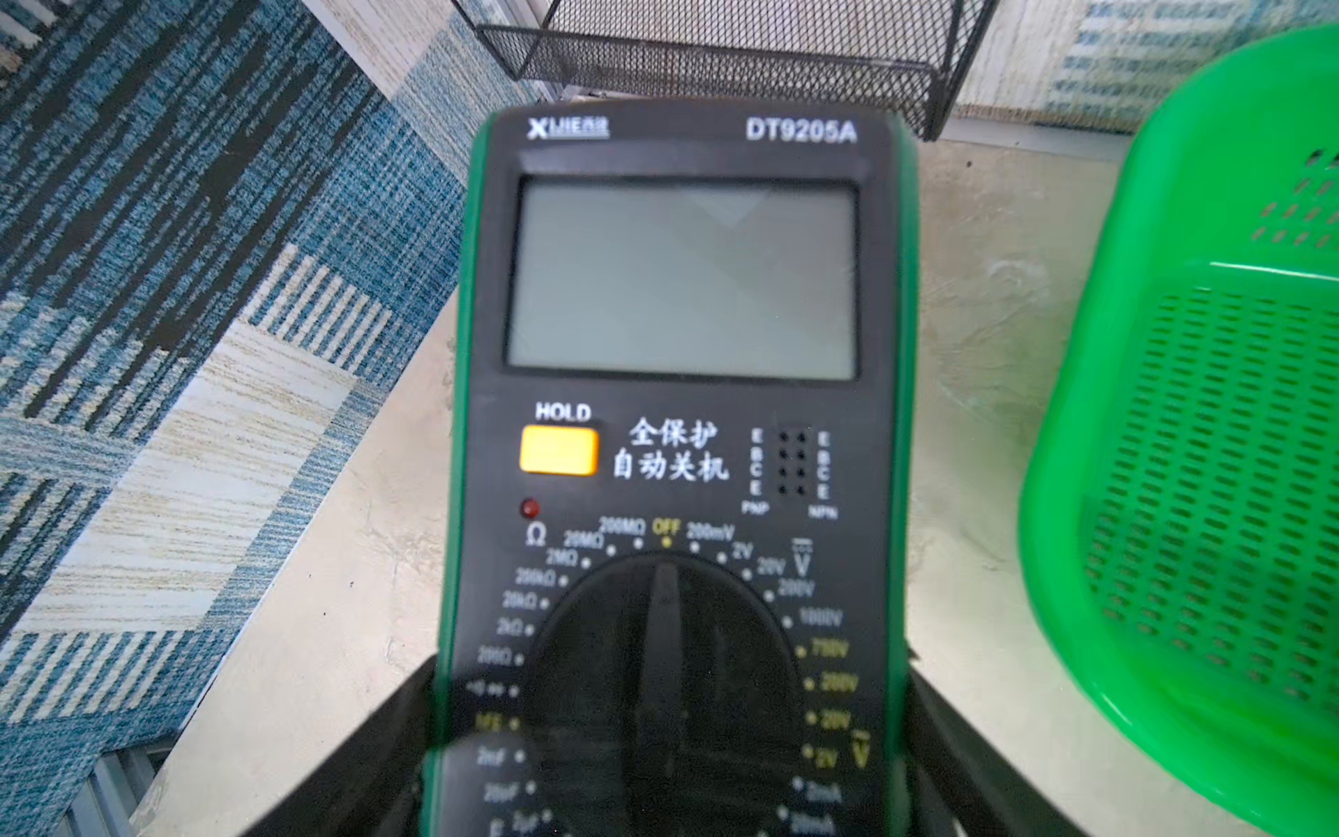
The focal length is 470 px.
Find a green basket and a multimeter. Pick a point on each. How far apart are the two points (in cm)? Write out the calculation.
Green basket: pixel (1178, 527), depth ≈ 21.7 cm
Multimeter: pixel (625, 213), depth ≈ 8.5 cm
Gap in the image plane ≈ 26.1 cm
Depth gap = 21.7 - 8.5 = 13.2 cm
Total distance = sqrt(gap in the image plane^2 + depth gap^2) = sqrt(26.1^2 + 13.2^2) = 29.2 cm
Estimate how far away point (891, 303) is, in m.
0.08
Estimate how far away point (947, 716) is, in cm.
6.7
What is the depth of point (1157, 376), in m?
0.24
